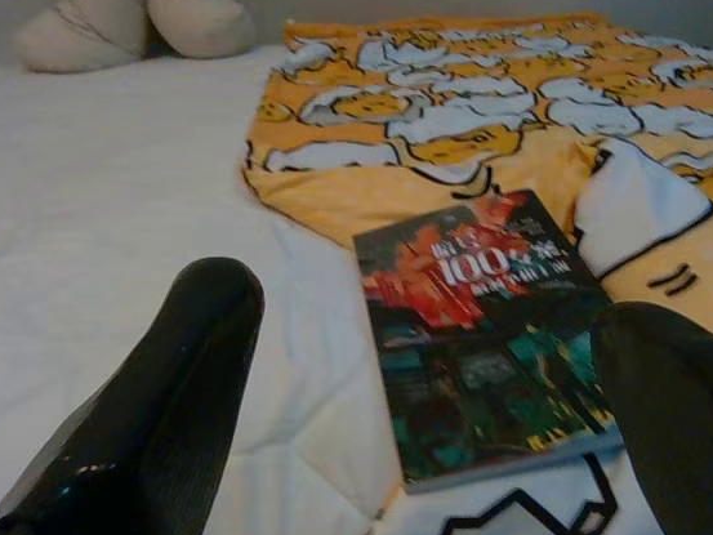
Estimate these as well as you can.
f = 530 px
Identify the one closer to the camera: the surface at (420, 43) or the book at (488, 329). book at (488, 329)
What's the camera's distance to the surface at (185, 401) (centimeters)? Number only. 6.7
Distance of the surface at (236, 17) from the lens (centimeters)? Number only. 108.3
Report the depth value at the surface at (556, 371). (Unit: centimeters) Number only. 26.8
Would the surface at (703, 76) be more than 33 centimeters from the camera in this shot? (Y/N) Y
